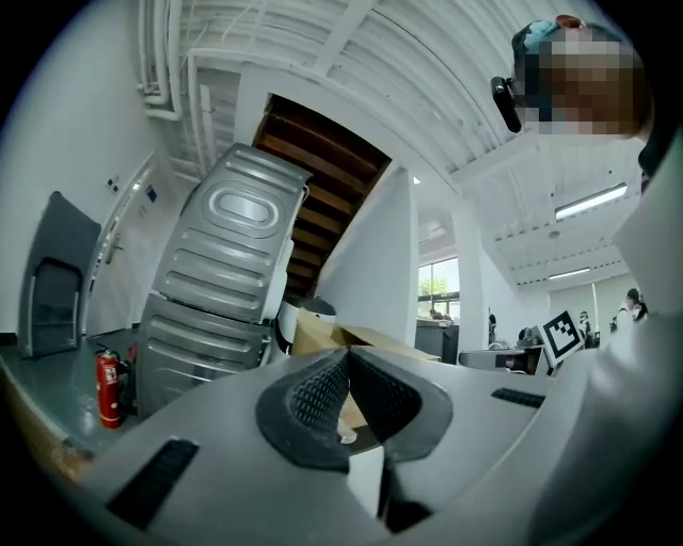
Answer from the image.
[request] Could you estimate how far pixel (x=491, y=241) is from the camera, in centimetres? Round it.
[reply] 244 centimetres
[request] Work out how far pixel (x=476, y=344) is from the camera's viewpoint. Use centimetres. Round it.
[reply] 115 centimetres
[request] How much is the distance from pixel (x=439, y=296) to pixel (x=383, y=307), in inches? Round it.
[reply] 164 inches
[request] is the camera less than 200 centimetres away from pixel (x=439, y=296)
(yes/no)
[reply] No
